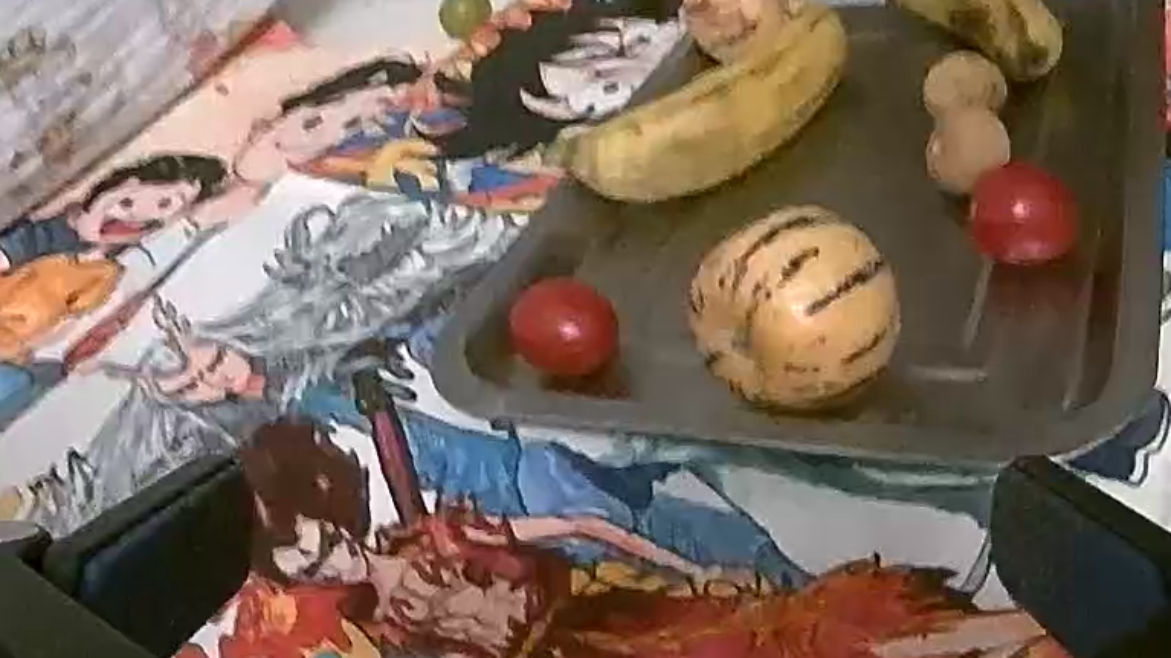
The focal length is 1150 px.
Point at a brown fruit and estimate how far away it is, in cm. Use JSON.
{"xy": [791, 307], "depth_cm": 27.3}
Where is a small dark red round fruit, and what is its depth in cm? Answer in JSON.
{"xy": [1020, 217], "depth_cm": 31.4}
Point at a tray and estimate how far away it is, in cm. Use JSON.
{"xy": [1011, 362], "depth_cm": 29.4}
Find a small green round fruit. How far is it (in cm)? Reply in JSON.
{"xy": [469, 11], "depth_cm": 60.2}
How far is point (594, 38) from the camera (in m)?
0.560
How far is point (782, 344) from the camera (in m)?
0.274
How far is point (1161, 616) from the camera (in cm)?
7.3
